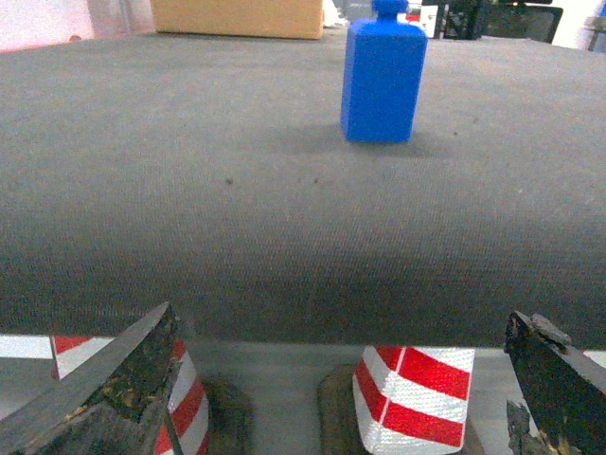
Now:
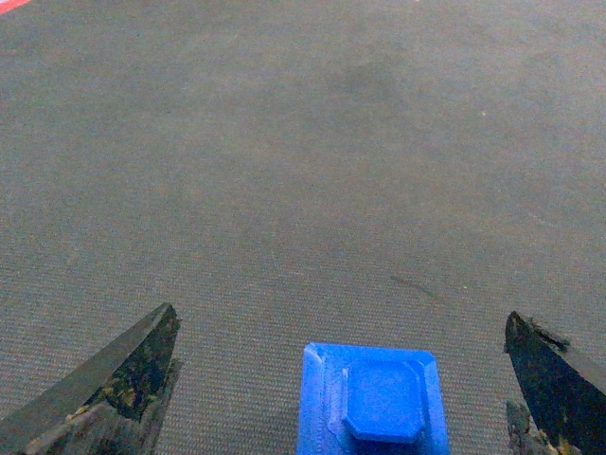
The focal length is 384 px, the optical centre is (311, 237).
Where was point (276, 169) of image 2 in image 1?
[302, 81]
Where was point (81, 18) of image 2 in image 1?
[133, 48]
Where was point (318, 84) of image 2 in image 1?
[316, 64]
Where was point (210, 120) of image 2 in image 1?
[251, 71]
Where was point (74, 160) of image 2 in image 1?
[169, 80]
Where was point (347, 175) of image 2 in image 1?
hidden
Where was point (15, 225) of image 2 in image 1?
[148, 92]
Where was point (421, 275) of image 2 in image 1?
hidden
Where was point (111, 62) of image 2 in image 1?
[167, 58]
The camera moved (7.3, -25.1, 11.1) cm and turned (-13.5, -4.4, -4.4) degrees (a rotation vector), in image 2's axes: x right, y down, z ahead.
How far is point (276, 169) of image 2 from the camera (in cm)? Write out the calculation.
Match in image 1: (302, 81)
Lens distortion: small
Corrected for the turn = (302, 81) rotated by (13.5, 4.4, 4.4) degrees = (350, -38)
Parallax in y = -38 - 169 = -207 px
Pixels from centre = -38 - 237 = -275 px
Depth = (focal length * move down - pixels from centre * move ahead) / parallax = (384 * (-25.1) - (-275) * 11.1) / (-207) = (-9638.4 - (-3052.5)) / (-207) = -6585.9 / (-207) = 31.8 cm
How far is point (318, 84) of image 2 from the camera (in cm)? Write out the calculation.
Match in image 1: (316, 64)
Lens distortion: small
Corrected for the turn = (316, 64) rotated by (13.5, 4.4, 4.4) degrees = (368, -59)
Parallax in y = -59 - 84 = -143 px
Pixels from centre = -59 - 237 = -296 px
Depth = (focal length * move down - pixels from centre * move ahead) / parallax = (384 * (-25.1) - (-296) * 11.1) / (-143) = (-9638.4 - (-3285.6)) / (-143) = -6352.8 / (-143) = 44.4 cm
